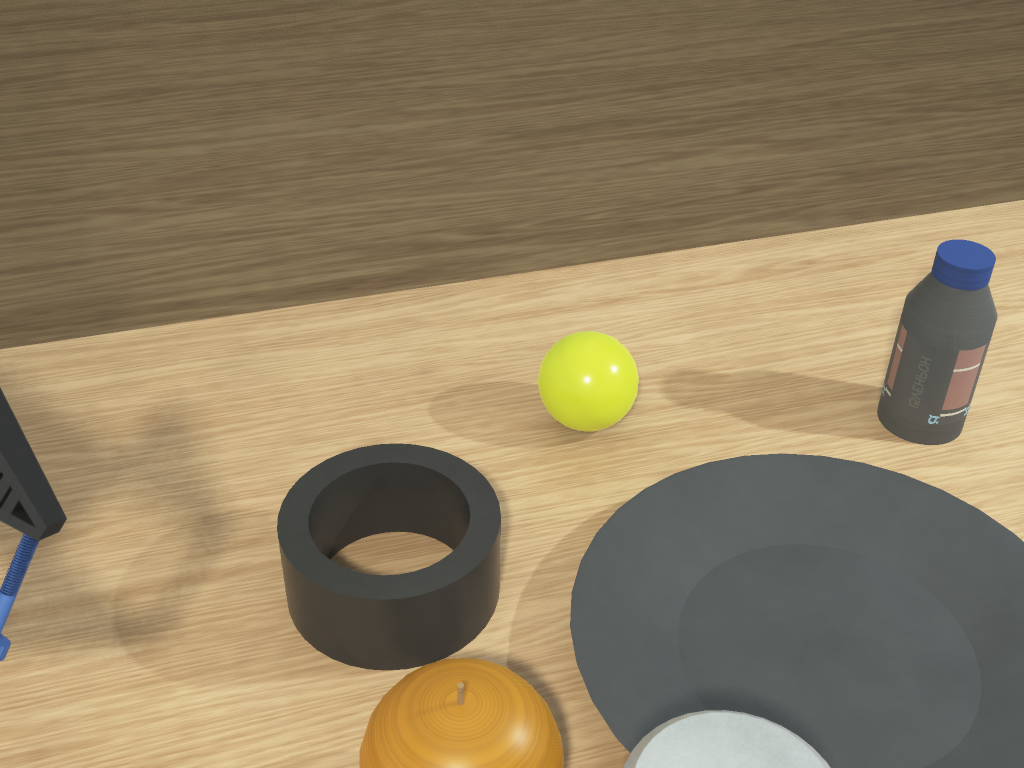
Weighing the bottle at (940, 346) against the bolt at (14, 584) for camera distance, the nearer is the bolt.
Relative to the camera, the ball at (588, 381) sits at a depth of 66.5 cm.
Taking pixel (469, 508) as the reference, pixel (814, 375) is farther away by 16.6 cm.
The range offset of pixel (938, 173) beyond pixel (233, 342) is 157.4 cm.
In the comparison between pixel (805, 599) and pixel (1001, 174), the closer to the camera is pixel (805, 599).
